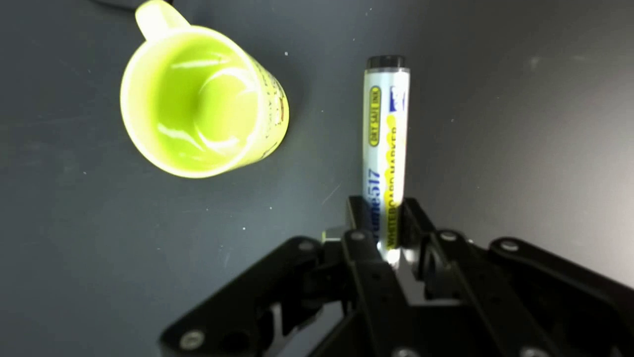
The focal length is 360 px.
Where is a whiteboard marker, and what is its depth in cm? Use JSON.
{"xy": [387, 129], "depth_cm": 15.4}
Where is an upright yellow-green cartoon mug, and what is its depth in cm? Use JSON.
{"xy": [205, 103], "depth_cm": 29.8}
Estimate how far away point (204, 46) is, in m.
0.233
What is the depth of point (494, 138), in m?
0.292
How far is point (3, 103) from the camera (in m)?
0.326
